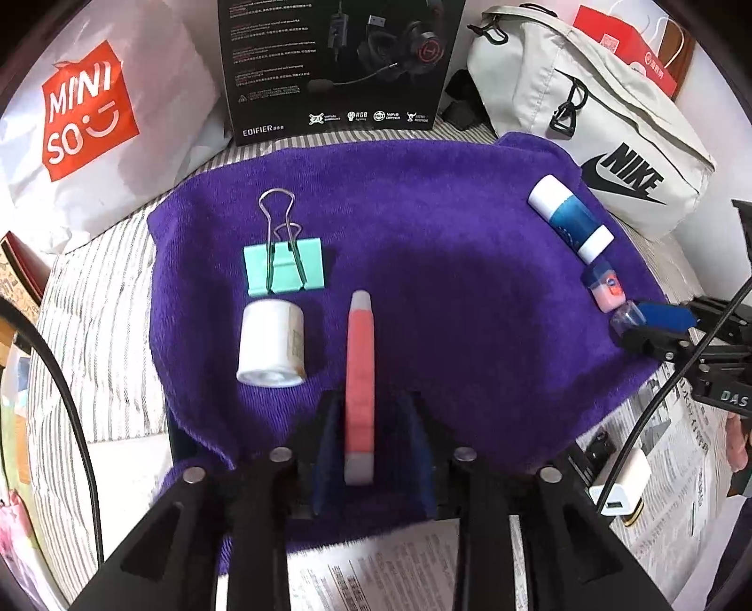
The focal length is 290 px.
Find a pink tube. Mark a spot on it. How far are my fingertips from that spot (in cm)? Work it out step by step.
Where the fingertips would meet: pixel (371, 401), depth ≈ 13.1 cm
Pink tube: pixel (361, 376), depth ≈ 11.7 cm
Forward = object depth - fingertip depth = 11.7 - 13.1 = -1.4 cm
Right of the fingertips ≈ -0.4 cm
Down from the fingertips ≈ -1.4 cm
Distance = √(forward² + right² + down²) = √((-1.4)² + (-0.4)² + (-1.4)²) = 2.0 cm
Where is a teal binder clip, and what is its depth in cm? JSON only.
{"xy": [284, 267], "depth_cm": 14.2}
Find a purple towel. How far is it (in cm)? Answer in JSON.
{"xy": [447, 282], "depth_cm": 16.1}
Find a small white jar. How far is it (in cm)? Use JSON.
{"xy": [271, 346], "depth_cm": 10.8}
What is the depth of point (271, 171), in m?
0.16
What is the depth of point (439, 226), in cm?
18.1
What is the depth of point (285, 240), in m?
0.17
